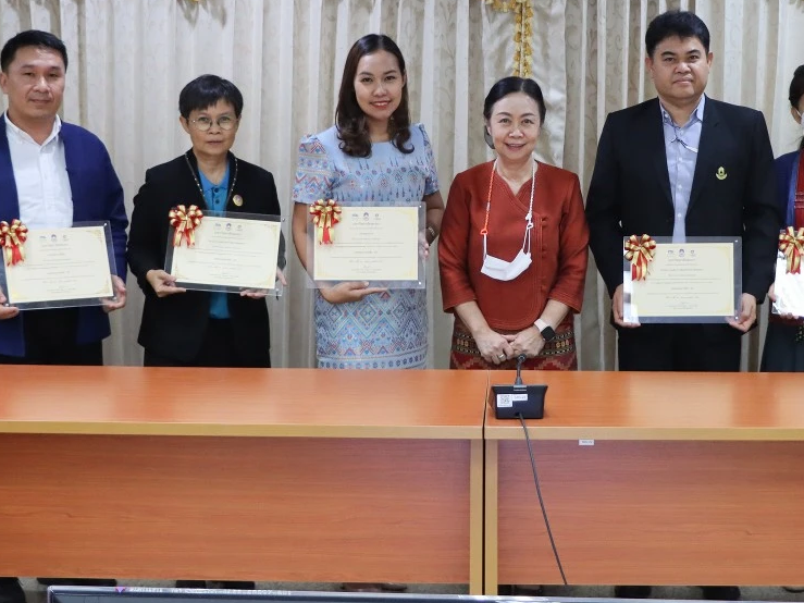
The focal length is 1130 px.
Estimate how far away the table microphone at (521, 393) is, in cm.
231.4
